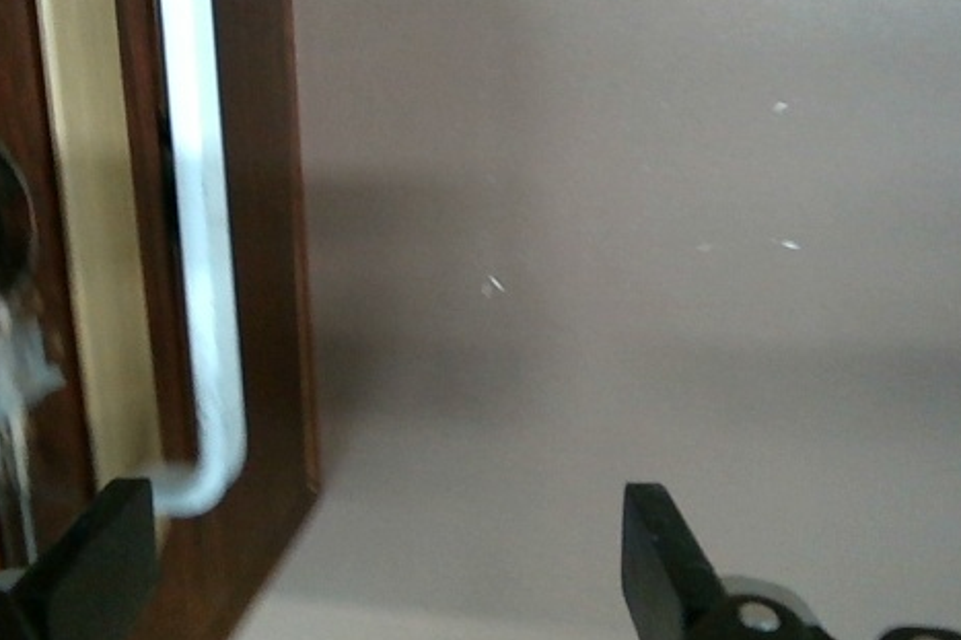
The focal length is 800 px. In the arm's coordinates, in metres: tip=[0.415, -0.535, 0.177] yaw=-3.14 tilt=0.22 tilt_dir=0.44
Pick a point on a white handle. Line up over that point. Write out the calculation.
White handle: pixel (188, 492)
Where the gripper would land: (501, 290)
Gap right in the picture ≈ -0.060 m
Gap up in the picture ≈ -0.013 m
Picture right, in the arm's axes = (cos(yaw), sin(yaw)) = (cos(-3.14), sin(-3.14)) = (-1.000, -0.002)
Picture up, in the arm's axes = (-sin(yaw), cos(yaw)) = (0.002, -1.000)
Move = gap right * picture right + gap up * picture up = -0.060 * (-1.000, -0.002) + (-0.013) * (0.002, -1.000) = (0.060, 0.013) m
Target = tip + move = (0.415, -0.535) + (0.060, 0.013) = (0.475, -0.522) m
Distance to move = sqrt(0.060^2 + 0.013^2) = 0.061 m
Lined up before moving (within 0.02 m)? 0.061 >= 0.02, so no
